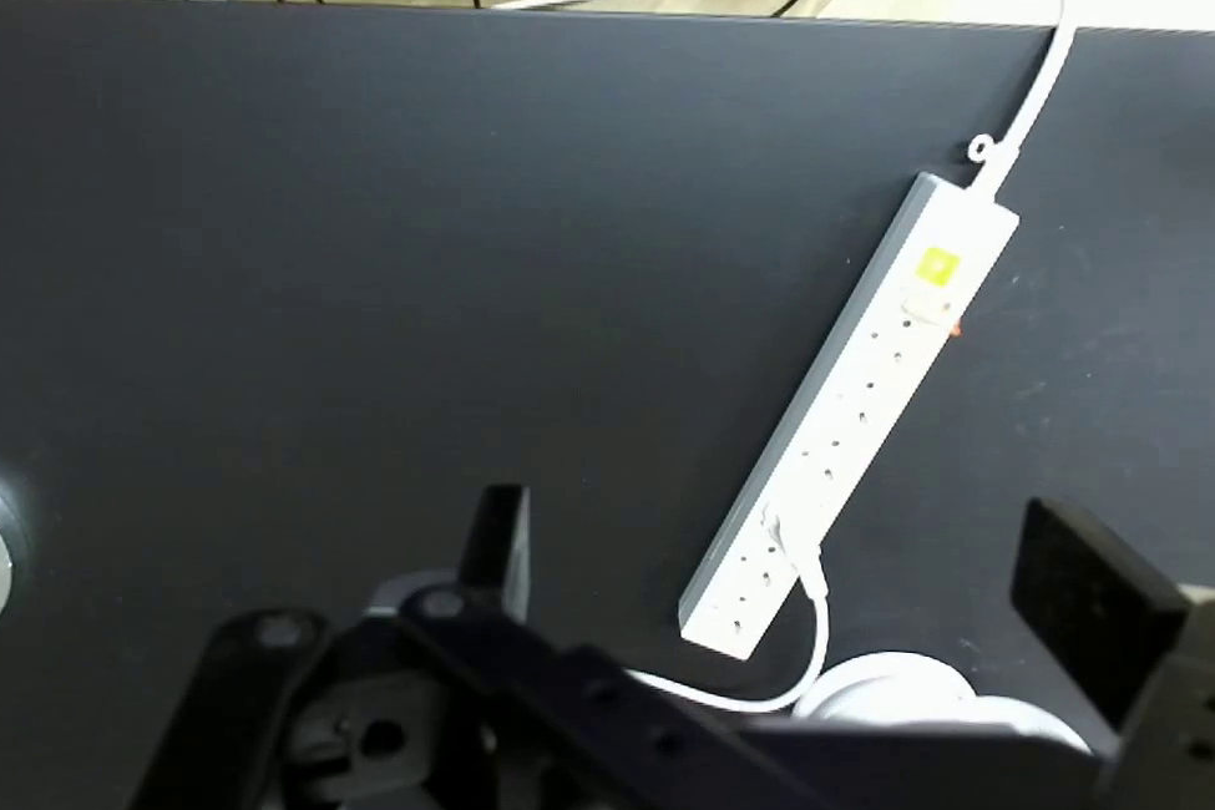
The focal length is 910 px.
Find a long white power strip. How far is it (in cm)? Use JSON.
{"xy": [952, 228], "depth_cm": 49.5}
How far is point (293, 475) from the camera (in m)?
0.607
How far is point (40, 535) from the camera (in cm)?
63.2
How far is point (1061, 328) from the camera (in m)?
0.549
